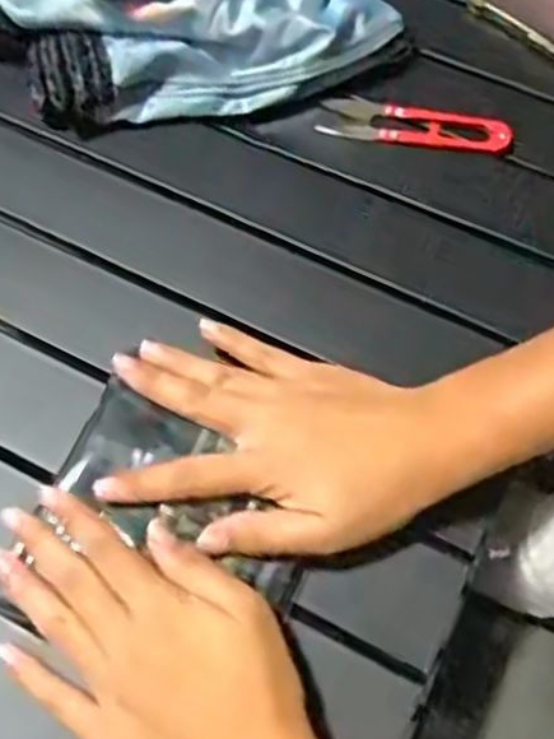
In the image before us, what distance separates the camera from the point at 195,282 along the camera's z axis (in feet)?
1.583

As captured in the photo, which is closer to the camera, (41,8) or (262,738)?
(262,738)

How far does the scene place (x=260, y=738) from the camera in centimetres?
34.0

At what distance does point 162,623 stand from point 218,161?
276 mm

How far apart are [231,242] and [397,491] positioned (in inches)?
7.16

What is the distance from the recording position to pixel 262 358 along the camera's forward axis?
439 millimetres

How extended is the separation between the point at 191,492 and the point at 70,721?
10.5 cm

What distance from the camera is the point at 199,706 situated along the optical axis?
1.150 ft

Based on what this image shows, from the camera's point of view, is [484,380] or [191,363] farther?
[191,363]

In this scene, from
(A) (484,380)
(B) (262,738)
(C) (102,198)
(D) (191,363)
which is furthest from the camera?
(C) (102,198)

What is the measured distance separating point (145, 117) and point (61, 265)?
0.356 ft

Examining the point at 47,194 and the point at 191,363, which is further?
the point at 47,194

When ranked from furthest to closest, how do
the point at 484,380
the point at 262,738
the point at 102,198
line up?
the point at 102,198 → the point at 484,380 → the point at 262,738

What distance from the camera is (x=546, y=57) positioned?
552 millimetres

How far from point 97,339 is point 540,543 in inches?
9.92

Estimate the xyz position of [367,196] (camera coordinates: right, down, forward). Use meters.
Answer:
(0.054, -0.103, 0.509)

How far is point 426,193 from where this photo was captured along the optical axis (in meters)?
0.508

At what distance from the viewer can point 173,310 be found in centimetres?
46.8

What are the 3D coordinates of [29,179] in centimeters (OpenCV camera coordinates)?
(-14.7, -11.4, 51.1)

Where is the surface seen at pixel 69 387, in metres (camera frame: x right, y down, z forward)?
(-0.107, 0.009, 0.450)

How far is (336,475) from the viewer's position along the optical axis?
394mm

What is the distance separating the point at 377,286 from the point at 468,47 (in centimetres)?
20.2

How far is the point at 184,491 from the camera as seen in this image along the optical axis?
0.401 m
